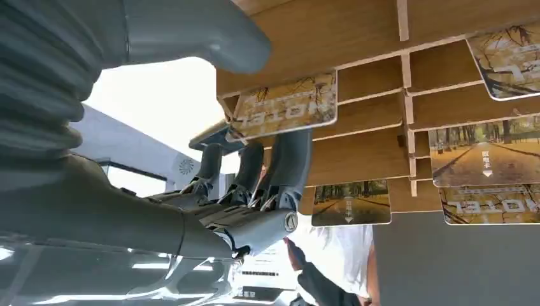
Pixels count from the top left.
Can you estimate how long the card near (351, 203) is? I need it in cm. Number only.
5.3
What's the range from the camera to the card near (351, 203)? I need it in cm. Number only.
19.5
